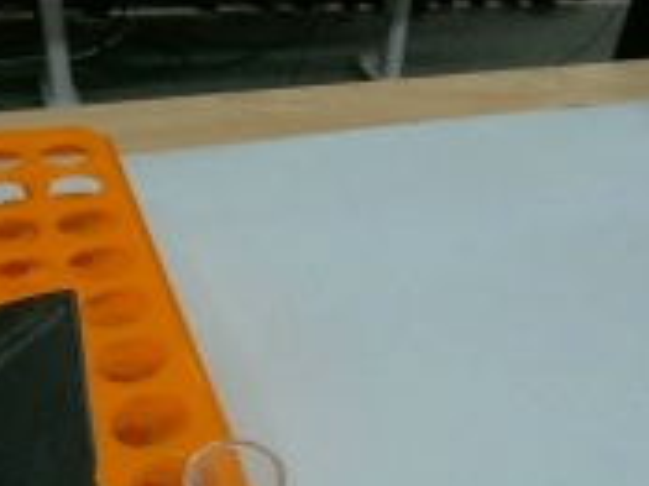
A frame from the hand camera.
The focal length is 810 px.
Which of the spot at (x=150, y=9) and the spot at (x=443, y=79) is the camera farther from?
=> The spot at (x=150, y=9)
What is the distance between the camera and the spot at (x=161, y=35)? Use centimeters.
=> 211.5 cm
The spot at (x=302, y=157) vs the spot at (x=491, y=413), which is nearer the lens?
=> The spot at (x=491, y=413)
Which one is more distant from the lens: the spot at (x=554, y=142) or the spot at (x=254, y=12)?
=> The spot at (x=254, y=12)
What's the straight distance from the spot at (x=150, y=9) over to the spot at (x=443, y=79)? Use centimeters.
=> 176.4 cm
